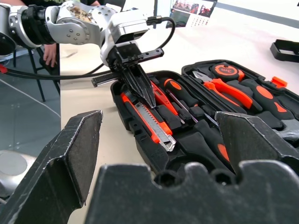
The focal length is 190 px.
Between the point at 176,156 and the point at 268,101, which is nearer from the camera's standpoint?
the point at 176,156

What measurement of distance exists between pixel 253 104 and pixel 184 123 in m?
0.123

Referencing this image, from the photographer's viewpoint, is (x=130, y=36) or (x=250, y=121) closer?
(x=250, y=121)

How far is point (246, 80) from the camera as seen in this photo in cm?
35.3

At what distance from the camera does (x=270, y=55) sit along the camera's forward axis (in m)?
0.545

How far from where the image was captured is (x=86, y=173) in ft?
0.240

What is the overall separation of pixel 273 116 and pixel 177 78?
171mm

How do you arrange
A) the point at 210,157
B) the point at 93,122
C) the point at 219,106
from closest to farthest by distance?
1. the point at 93,122
2. the point at 210,157
3. the point at 219,106

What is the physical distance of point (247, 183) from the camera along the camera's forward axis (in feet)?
0.148

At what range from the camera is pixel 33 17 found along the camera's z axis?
0.282 m

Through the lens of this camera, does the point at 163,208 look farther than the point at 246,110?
No

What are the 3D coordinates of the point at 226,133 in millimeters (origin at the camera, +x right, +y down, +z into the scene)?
(39, 12, 92)

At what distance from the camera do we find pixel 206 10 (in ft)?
3.039

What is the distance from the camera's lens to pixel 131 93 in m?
0.294

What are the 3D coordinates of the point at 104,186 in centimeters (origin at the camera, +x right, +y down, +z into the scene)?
(-1.1, 1.9, 4.6)

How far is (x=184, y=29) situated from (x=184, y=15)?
38.6 centimetres

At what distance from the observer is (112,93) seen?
0.989ft

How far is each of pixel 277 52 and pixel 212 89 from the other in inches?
13.20

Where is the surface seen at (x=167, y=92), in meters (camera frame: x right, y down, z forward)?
(0.035, -0.032, 0.327)

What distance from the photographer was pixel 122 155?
0.791ft

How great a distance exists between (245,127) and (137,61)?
0.223 m

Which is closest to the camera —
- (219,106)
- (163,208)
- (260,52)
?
(163,208)

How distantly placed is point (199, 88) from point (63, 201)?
0.297 meters
